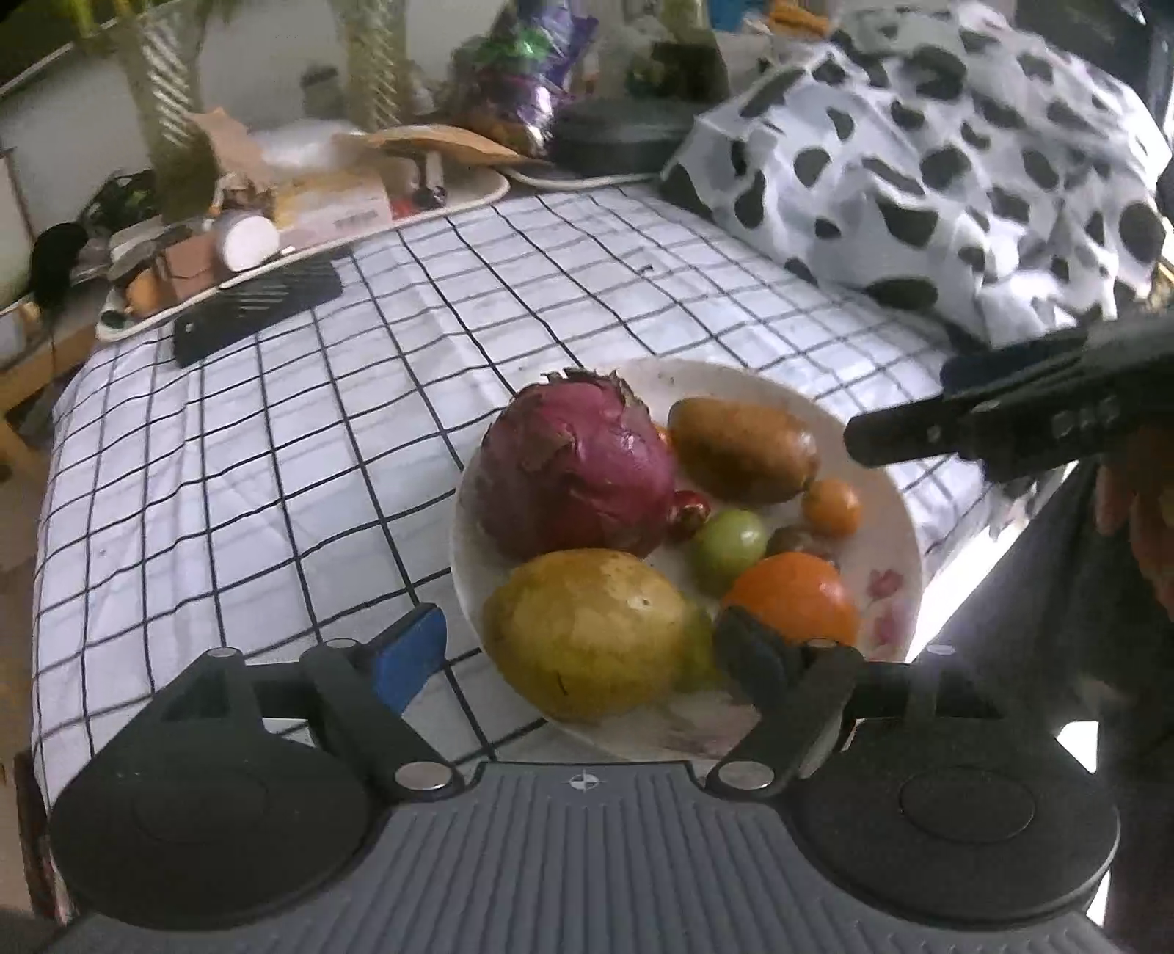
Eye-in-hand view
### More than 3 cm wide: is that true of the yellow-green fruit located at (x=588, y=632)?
yes

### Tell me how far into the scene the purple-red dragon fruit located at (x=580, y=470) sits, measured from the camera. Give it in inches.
Maybe 6.9 in.

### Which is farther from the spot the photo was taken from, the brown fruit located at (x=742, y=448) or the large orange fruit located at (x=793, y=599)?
I think the brown fruit.

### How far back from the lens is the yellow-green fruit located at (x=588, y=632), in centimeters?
About 14.4 cm from the camera.

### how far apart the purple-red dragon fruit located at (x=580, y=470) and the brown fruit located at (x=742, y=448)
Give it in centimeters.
I get 9.2 cm.

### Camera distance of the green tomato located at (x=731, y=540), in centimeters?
Maybe 21.3 cm.

